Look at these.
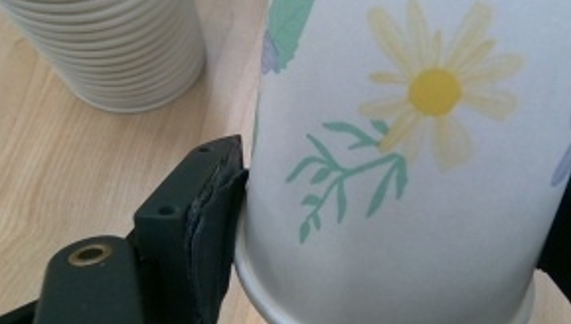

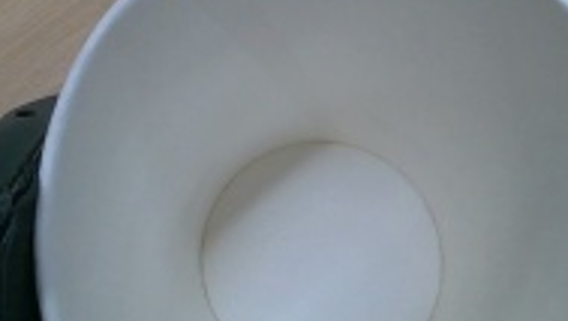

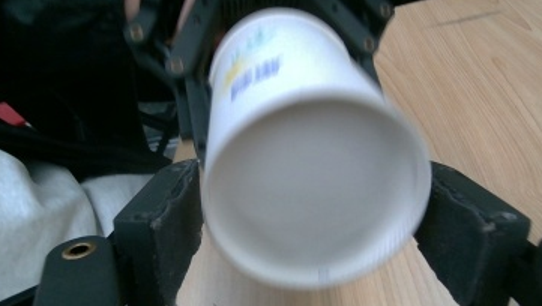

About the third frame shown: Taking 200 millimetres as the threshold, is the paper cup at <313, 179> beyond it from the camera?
Nope.

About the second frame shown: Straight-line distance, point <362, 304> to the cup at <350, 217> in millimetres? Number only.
18

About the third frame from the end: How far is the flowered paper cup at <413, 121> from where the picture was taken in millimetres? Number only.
60

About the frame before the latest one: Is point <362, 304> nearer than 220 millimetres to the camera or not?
Yep.

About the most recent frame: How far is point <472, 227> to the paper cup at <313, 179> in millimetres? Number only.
37

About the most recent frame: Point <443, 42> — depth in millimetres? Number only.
365

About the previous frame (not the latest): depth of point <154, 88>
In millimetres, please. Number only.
90

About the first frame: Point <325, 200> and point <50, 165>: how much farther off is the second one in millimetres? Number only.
141

